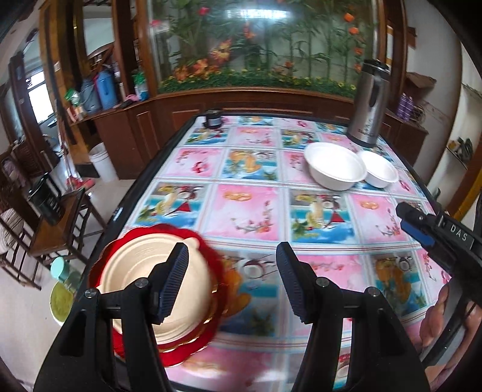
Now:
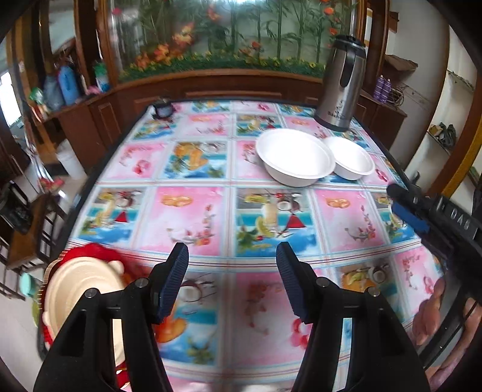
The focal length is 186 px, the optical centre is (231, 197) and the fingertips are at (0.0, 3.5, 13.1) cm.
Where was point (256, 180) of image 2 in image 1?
[304, 183]
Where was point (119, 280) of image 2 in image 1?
[196, 254]
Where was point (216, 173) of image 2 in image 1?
[269, 176]
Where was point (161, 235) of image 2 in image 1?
[225, 223]
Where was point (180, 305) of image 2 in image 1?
[245, 281]
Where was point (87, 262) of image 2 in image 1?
[158, 239]
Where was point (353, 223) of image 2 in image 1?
[382, 222]
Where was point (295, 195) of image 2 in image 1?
[335, 197]
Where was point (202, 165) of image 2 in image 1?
[257, 169]
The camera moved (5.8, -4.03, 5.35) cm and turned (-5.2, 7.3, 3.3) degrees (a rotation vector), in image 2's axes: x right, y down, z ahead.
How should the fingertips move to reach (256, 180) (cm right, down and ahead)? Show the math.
Same point in image 1: (304, 183)
Lens distortion: too large to triangulate
Depth ≈ 34.0 cm
Right of the camera = (x - centre x) · depth / focal length = (256 - 231) · 34.0 / 186 = 4.6 cm
Down from the camera = (y - centre y) · depth / focal length = (180 - 197) · 34.0 / 186 = -3.1 cm
From the fingertips = (right, down, depth) - fingertips = (4.6, -3.1, 34.0) - (0.0, 3.5, 13.1) = (4.6, -6.6, 20.9) cm
Is that point where the fingertips would close? no
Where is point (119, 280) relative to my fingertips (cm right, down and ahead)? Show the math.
Same point in image 1: (196, 254)
Lens distortion: too large to triangulate
Depth ≈ 16.1 cm
Right of the camera ≈ -12.3 cm
Down from the camera ≈ 9.1 cm
From the fingertips = (right, down, depth) - fingertips = (-12.3, 9.1, 16.1) - (0.0, 3.5, 13.1) = (-12.3, 5.6, 3.0) cm
Is that point where the fingertips would close? no
